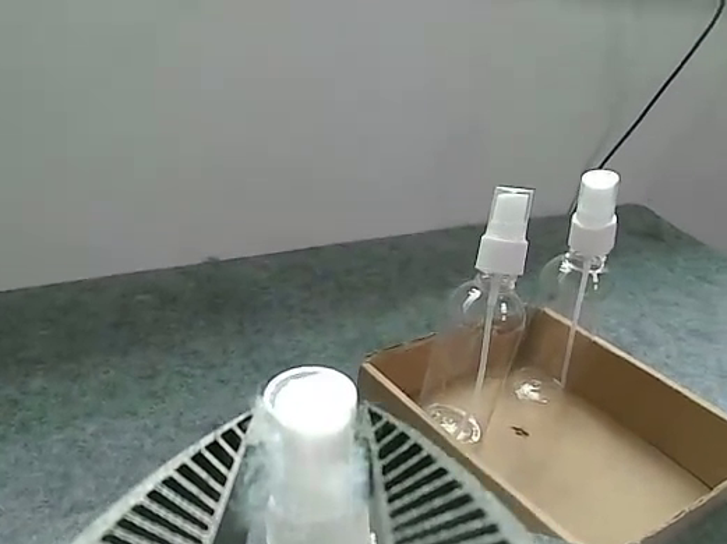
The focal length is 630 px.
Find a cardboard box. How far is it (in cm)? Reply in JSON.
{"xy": [632, 459], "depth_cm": 36.3}
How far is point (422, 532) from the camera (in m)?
0.09
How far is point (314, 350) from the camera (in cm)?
41.5
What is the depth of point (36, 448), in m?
0.33
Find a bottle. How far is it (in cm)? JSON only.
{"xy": [472, 356], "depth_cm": 33.4}
